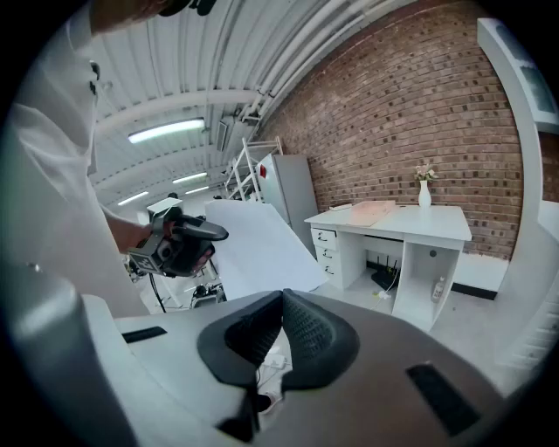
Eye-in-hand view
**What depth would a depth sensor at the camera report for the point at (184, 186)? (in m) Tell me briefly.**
The depth is 4.92 metres.

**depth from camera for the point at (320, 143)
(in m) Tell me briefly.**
I'd say 1.61 metres.

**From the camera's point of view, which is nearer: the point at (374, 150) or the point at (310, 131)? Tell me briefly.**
I'd say the point at (374, 150).

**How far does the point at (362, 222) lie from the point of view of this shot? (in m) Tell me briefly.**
The camera is 0.88 metres from the point at (362, 222).

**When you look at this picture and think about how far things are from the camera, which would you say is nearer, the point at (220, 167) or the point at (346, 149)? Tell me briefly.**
The point at (346, 149) is in front.

